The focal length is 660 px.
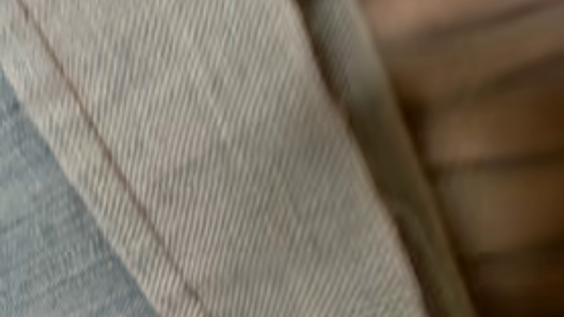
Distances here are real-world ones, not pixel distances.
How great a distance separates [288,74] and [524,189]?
32 millimetres

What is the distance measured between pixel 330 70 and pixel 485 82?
0.061 ft

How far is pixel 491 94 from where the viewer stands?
8.4 centimetres

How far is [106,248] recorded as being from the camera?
9.4 cm

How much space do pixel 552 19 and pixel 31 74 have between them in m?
0.069

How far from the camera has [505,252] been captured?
84mm

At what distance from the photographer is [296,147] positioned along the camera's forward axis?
85 millimetres

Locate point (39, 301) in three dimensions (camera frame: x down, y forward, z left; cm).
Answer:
(2.2, 9.8, 3.8)

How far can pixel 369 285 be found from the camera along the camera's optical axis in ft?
0.276

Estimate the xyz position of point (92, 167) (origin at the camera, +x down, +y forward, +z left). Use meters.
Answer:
(0.001, 0.093, 0.027)

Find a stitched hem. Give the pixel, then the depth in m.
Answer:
(165, 252), 0.091 m

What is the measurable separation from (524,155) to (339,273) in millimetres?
26

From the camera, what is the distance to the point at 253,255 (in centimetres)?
8.7

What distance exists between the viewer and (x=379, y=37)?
8.7 centimetres

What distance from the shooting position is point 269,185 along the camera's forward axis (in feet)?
0.281
